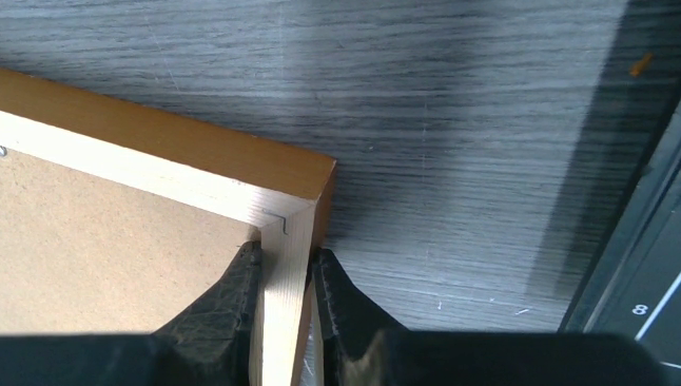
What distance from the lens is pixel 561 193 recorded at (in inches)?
4.65

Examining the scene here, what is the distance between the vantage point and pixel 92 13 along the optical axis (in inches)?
4.70

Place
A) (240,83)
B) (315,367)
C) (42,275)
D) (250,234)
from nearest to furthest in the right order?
1. (315,367)
2. (240,83)
3. (250,234)
4. (42,275)

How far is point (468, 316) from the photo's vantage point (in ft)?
0.513

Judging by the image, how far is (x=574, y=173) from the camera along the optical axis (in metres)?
0.114

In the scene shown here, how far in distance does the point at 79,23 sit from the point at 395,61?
8.9 cm

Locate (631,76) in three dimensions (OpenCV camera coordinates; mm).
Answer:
(59, -24, 97)

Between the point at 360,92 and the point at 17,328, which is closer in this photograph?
the point at 360,92

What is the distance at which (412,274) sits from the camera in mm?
151

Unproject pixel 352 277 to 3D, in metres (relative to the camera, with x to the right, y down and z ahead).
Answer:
(0.004, 0.030, 0.160)

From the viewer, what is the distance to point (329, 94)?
117mm

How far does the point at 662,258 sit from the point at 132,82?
14.0cm

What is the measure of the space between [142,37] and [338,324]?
93 mm

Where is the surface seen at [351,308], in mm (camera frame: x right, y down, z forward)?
(2, 23, 92)

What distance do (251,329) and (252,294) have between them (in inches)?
0.76

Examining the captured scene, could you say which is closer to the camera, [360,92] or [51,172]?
[360,92]

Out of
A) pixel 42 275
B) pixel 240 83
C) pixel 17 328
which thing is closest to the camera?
pixel 240 83

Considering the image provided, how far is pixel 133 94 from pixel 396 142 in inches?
3.14

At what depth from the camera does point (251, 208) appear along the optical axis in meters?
0.122

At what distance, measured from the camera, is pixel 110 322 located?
220 mm

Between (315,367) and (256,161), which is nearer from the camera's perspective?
(315,367)

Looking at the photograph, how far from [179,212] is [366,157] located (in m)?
0.067

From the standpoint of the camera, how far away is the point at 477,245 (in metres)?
0.136
